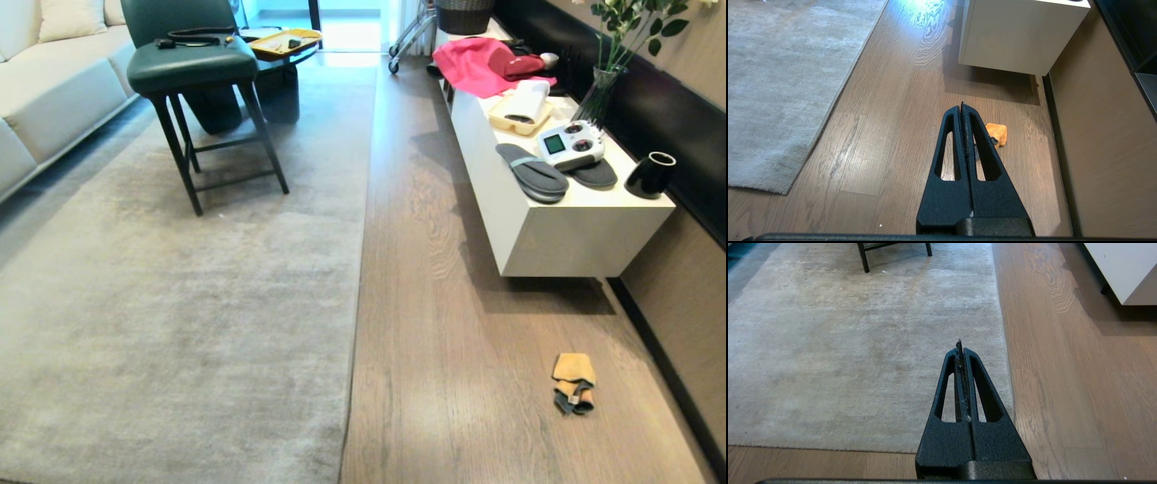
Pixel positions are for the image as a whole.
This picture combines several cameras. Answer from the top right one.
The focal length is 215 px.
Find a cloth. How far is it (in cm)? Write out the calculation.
Location: (997, 132)
Opposite edges: (994, 123), (1004, 145)
Apparent size = √((1004 - 994)² + (145 - 123)²) = 24 px
Real size ≈ 9.5 cm
Depth = focal length × real size / apparent size = 215 × 9.5 / 24 = 85.1 cm
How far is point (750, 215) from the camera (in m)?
0.631
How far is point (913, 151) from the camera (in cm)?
78.5
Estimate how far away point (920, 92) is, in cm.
94.5
